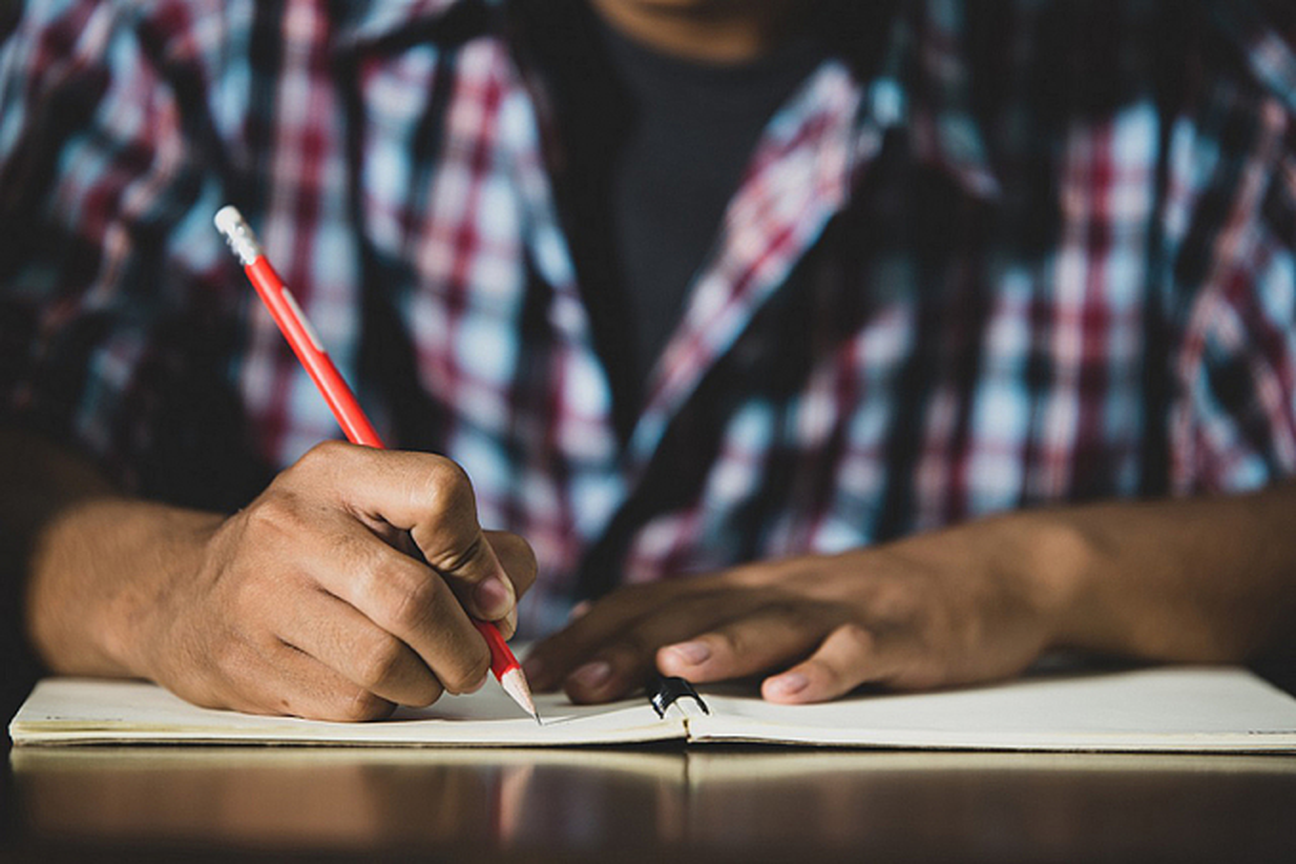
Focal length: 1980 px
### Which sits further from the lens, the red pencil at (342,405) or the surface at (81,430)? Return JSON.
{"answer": "surface at (81,430)"}

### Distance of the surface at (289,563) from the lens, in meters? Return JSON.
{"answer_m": 0.536}

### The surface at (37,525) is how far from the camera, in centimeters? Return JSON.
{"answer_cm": 67.4}

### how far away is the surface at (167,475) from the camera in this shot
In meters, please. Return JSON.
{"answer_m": 0.806}

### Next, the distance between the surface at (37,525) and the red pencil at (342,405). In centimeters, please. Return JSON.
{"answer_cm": 16.3}

